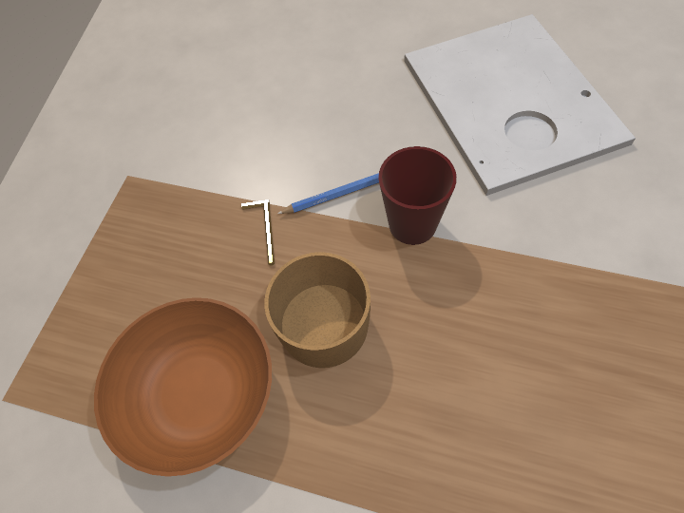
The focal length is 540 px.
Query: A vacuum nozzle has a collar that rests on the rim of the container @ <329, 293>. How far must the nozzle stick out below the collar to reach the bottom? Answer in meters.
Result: 0.054
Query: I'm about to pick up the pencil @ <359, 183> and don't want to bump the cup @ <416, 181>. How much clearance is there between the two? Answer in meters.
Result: 0.033
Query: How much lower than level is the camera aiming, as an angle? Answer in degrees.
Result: 61
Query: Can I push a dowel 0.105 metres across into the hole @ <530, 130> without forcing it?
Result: no
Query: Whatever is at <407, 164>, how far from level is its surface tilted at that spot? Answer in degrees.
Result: 82
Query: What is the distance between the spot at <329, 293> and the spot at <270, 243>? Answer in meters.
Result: 0.081
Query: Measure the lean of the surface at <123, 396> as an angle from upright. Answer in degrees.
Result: 41
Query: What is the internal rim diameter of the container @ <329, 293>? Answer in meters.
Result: 0.081
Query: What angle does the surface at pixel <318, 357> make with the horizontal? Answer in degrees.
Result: 87
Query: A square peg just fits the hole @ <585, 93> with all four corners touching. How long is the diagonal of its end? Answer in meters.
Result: 0.010
